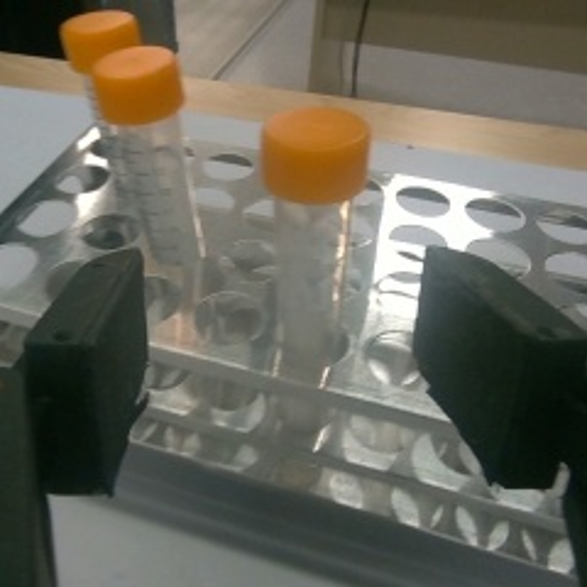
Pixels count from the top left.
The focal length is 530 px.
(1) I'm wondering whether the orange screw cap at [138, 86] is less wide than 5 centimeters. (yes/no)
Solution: yes
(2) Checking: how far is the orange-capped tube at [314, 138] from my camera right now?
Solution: 9.7 centimeters
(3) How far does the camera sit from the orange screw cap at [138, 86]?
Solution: 11.9 centimeters
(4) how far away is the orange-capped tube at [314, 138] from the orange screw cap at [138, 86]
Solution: 4.7 centimeters
